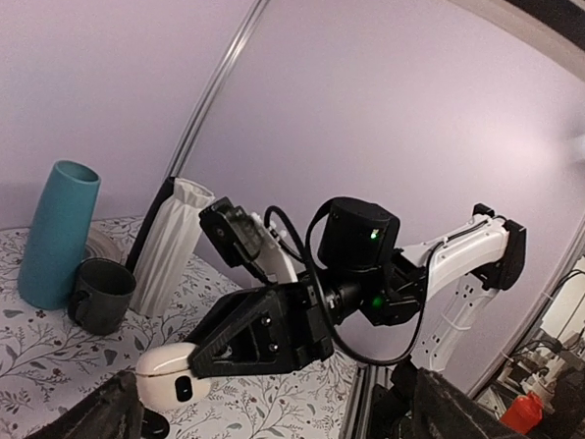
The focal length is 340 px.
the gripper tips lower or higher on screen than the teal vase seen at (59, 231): lower
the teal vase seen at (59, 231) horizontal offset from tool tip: left by 28 cm
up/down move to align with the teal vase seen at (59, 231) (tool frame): down by 8 cm
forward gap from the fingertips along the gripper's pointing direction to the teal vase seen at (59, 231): 27 cm
